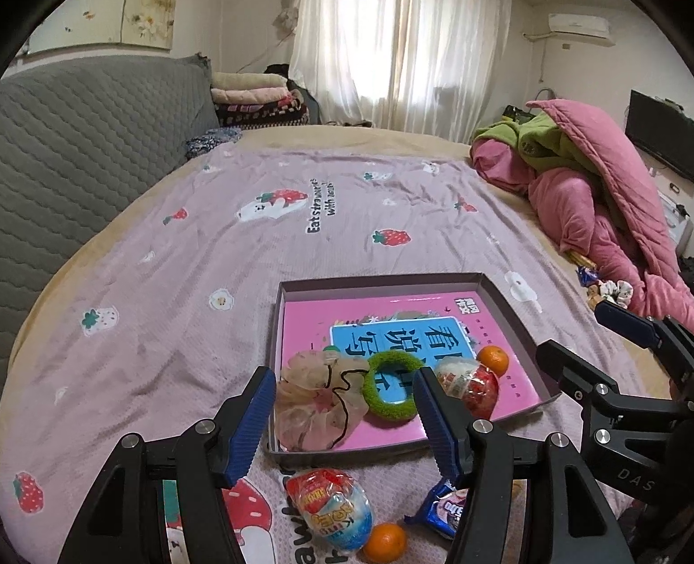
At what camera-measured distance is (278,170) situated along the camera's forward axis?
2.458 feet

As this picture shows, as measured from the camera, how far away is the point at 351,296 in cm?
37.7

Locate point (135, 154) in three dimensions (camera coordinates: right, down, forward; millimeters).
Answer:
(-725, -455, 668)

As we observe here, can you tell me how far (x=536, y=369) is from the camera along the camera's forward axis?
0.265m

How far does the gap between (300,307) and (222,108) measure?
177.0 centimetres

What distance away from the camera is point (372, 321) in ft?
1.134

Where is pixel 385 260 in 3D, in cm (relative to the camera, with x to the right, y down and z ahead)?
(6.4, -3.6, 45.6)

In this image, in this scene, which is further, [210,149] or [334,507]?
[210,149]

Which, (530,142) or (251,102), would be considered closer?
(530,142)

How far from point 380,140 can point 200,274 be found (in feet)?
3.762

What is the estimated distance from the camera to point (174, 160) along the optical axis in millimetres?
929

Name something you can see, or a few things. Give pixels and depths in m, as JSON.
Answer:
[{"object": "orange", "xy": [493, 359], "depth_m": 0.261}, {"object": "shallow box", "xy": [504, 306], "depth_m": 0.343}]

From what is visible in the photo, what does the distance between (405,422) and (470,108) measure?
323.7 centimetres

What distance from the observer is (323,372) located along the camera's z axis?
0.224m

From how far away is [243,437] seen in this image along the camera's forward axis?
7.5 centimetres

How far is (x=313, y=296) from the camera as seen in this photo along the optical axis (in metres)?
0.370

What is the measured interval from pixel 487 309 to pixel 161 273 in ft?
1.697

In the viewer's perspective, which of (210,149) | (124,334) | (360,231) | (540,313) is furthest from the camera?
(210,149)
